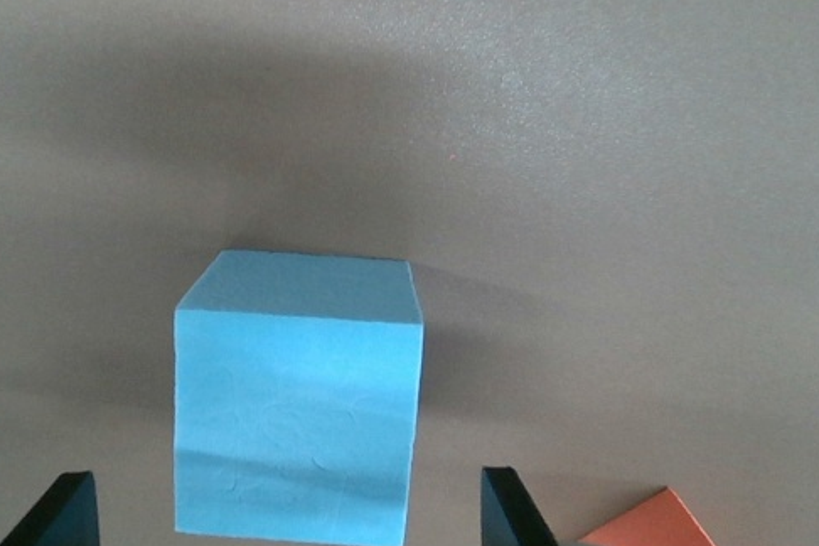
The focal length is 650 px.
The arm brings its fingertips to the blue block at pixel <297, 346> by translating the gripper 0.003m to the right, 0.037m up and 0.009m back.
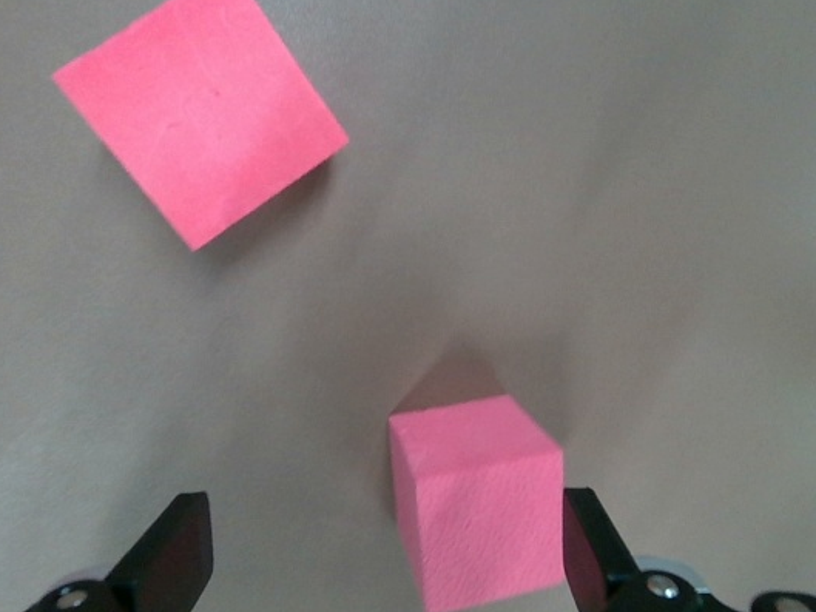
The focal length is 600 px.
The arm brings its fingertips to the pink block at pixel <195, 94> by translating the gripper 0.057m to the left, 0.113m up and 0.025m forward.
